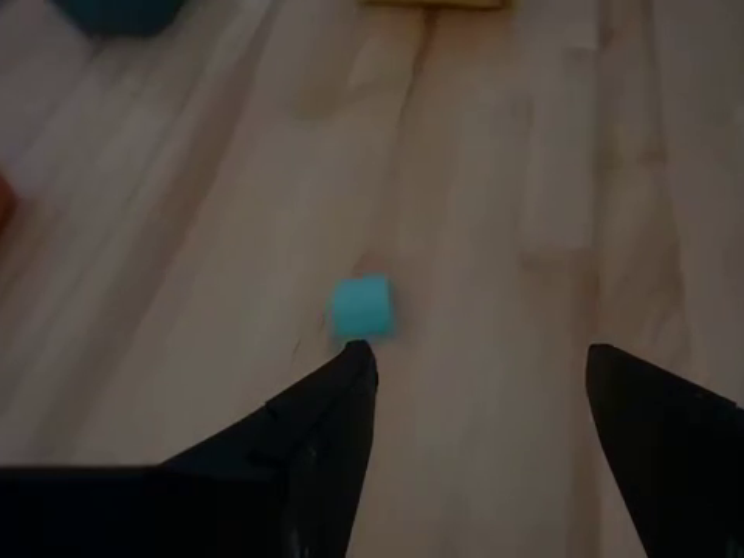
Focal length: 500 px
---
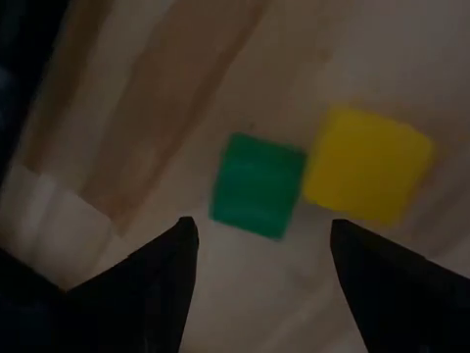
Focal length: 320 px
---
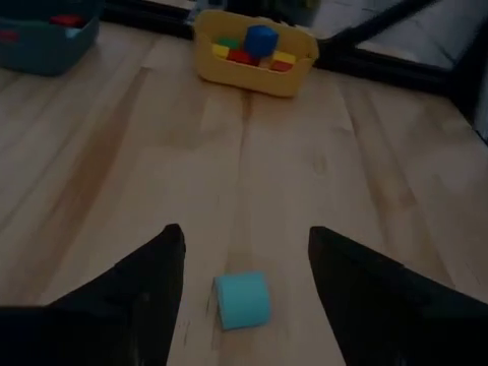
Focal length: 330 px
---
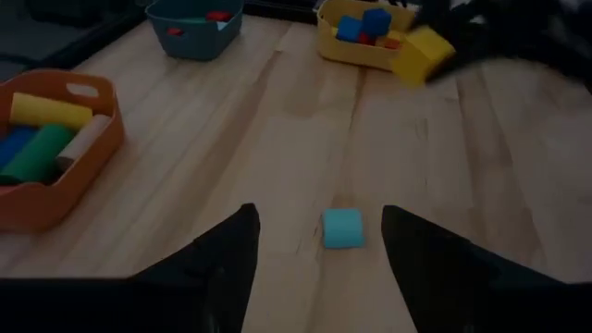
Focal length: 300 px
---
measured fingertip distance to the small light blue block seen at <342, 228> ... 13.8 cm
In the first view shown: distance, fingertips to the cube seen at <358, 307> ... 15.8 cm
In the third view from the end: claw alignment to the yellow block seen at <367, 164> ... 2.6 cm right / 2.9 cm up
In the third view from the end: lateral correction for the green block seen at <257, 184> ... 0.5 cm left
